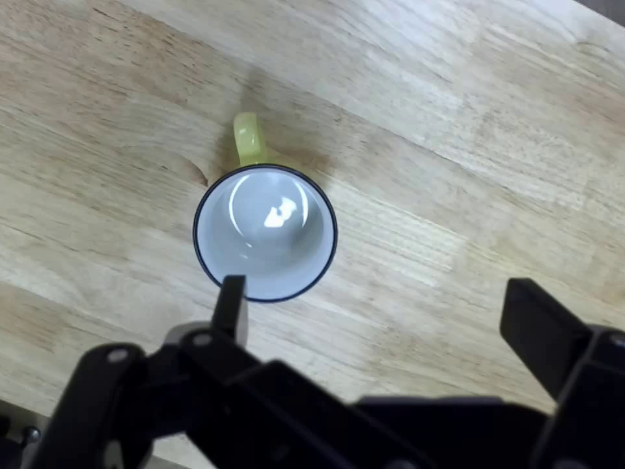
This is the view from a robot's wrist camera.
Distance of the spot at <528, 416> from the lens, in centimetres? 9.5
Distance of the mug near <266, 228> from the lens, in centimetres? 39.0
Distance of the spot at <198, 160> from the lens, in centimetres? 38.3
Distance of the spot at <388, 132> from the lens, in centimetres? 38.3
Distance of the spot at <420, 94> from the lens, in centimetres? 37.6
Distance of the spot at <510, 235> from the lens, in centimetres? 41.3
